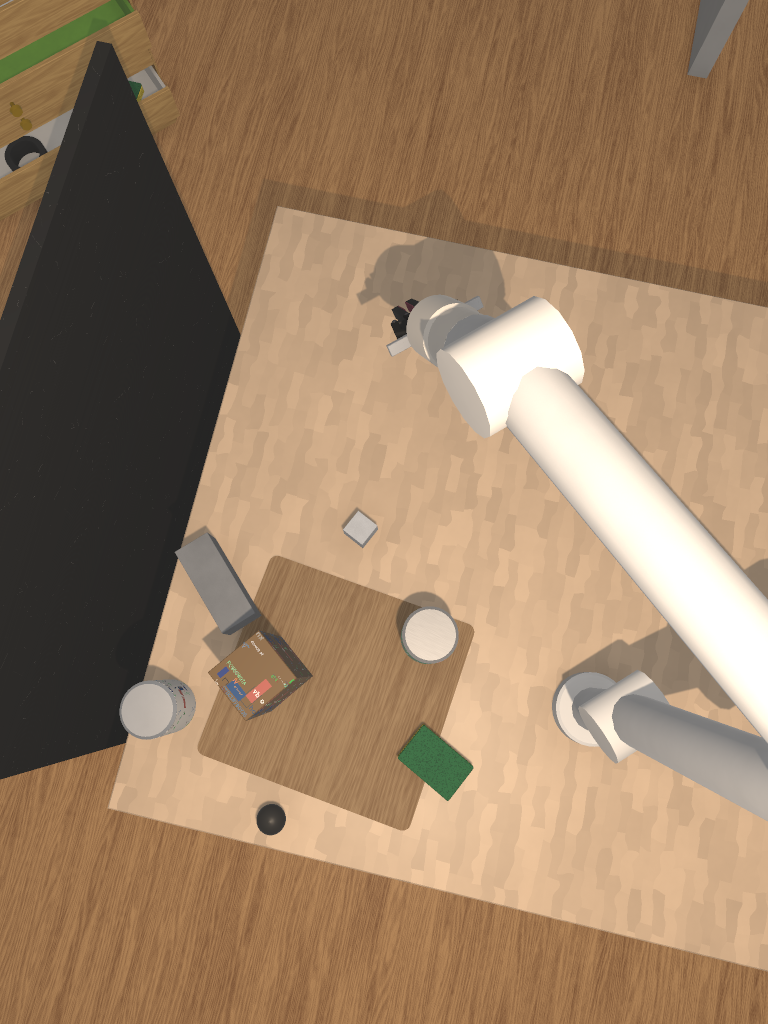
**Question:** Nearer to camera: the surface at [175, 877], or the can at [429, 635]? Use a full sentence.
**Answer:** Comparing how far the surface at [175, 877] and the can at [429, 635] are from the camera, the nearer is the can at [429, 635].

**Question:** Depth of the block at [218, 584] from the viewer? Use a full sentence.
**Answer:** Seen from the camera, the block at [218, 584] lies at a depth of 108.9 cm.

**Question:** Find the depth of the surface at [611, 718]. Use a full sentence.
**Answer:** In this image, the depth of the surface at [611, 718] is roughly 89.3 cm.

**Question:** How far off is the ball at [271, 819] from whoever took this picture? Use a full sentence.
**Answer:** The distance from the camera to the ball at [271, 819] comes out to 105.0 cm.

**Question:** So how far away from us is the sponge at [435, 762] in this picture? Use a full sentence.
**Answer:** The estimated depth of the sponge at [435, 762] from the camera is 107.3 cm.

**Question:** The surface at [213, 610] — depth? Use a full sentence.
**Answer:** In camera coordinates, the surface at [213, 610] has a depth of 108.2 cm.

